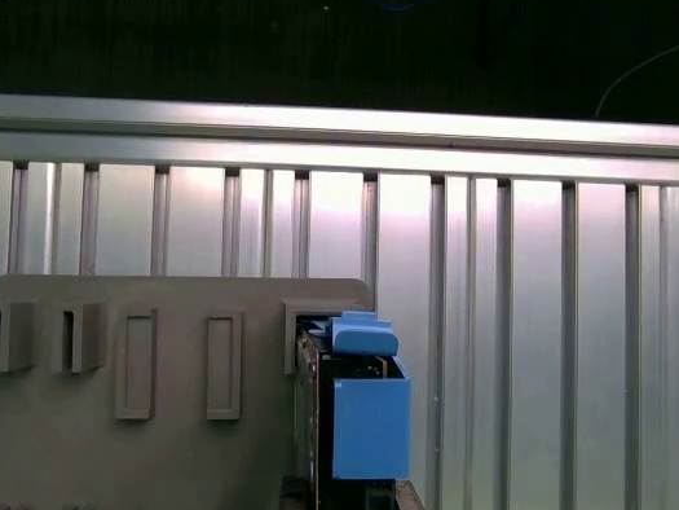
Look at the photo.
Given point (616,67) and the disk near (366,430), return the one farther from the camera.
Point (616,67).

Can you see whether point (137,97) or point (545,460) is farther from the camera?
Point (137,97).

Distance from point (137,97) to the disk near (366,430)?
Approx. 1107 millimeters.

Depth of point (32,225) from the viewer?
Approx. 277 millimeters.

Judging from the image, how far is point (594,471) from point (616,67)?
Approx. 1146 millimeters.

